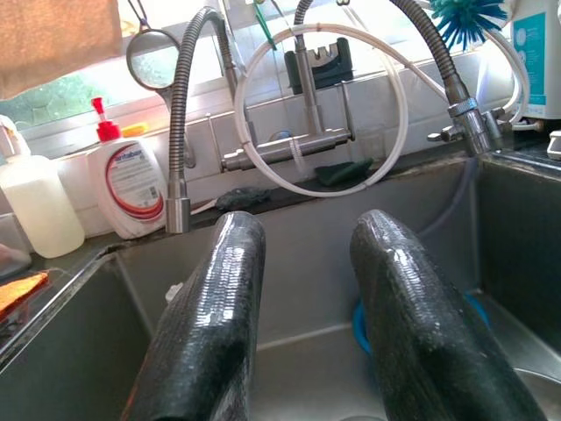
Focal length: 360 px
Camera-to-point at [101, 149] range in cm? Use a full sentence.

From the viewpoint of this photo, the point at [101, 149] is 44 cm away.

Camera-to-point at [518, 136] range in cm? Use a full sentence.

From the viewpoint of this photo, the point at [518, 136] is 45 cm away.

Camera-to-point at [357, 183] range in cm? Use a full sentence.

From the viewpoint of this photo, the point at [357, 183] is 46 cm away.

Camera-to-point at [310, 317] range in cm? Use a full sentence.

From the viewpoint of this photo, the point at [310, 317] is 51 cm away.

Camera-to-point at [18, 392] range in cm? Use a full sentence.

From the viewpoint of this photo, the point at [18, 392] is 27 cm away.

